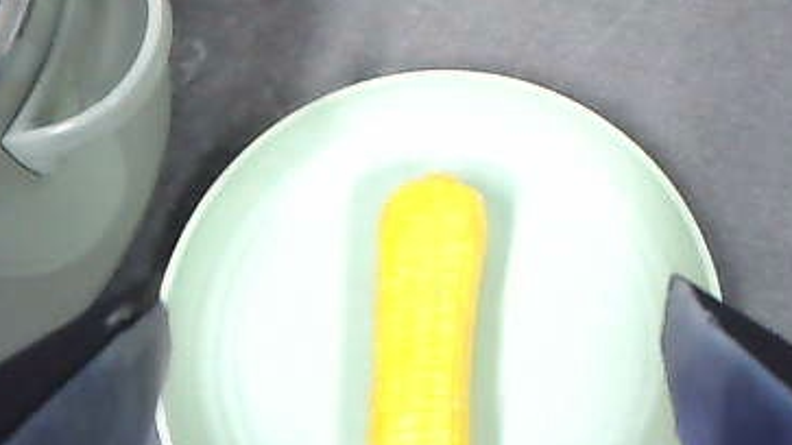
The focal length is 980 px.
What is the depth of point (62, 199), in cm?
32.0
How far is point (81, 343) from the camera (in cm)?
10.6
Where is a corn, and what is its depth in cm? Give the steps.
Location: (435, 214)
Edge pixels: (374, 369), (470, 374)
Size in the image = √((470 − 374)² + (374 − 369)²) = 96 px
True size ≈ 3.2 cm
Depth = focal length × true size ÷ size in the image = 980 × 3.2 ÷ 96 = 32.7 cm
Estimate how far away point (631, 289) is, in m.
0.363
